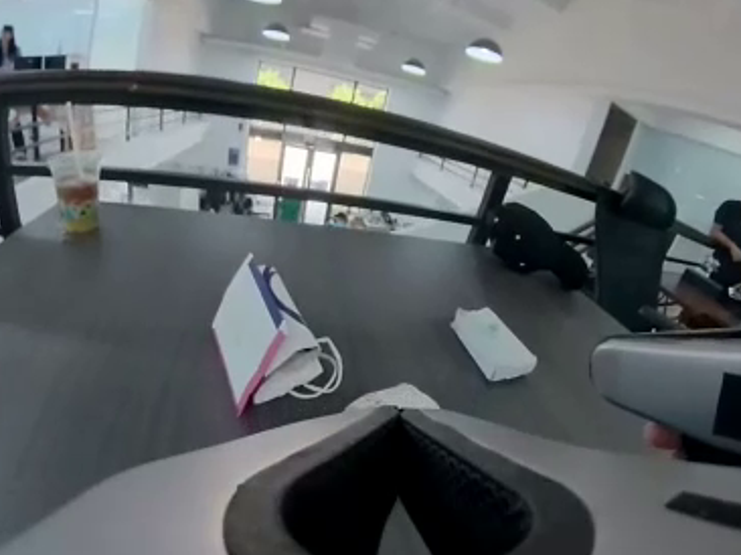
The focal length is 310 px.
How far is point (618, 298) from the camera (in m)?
1.00
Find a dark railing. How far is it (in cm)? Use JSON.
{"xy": [250, 102], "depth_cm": 57.2}
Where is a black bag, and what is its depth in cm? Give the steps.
Location: (543, 244)
Edges: (517, 270), (555, 231)
Apparent span = sqrt((555 - 517)^2 + (270 - 231)^2) = 54 px
Actual span: about 12.3 cm
Distance = focal length * actual span / apparent span = 310 * 12.3 / 54 = 70.6 cm
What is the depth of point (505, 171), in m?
0.86
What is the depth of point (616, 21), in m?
3.11
